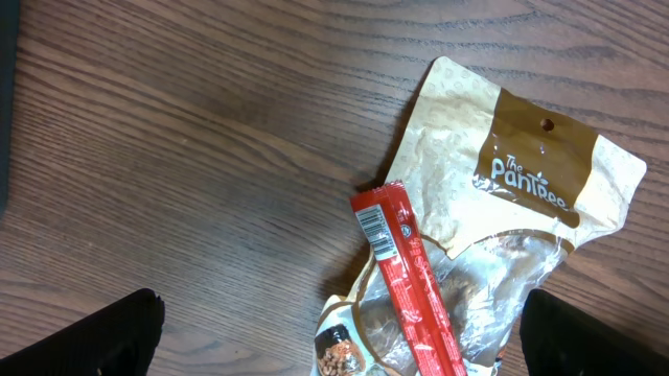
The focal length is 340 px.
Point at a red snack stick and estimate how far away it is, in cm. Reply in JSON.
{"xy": [382, 205], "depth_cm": 20.1}
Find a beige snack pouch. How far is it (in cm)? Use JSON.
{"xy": [521, 183], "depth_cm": 19.3}
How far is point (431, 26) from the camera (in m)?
0.192
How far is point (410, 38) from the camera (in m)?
0.194
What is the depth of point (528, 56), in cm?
19.6
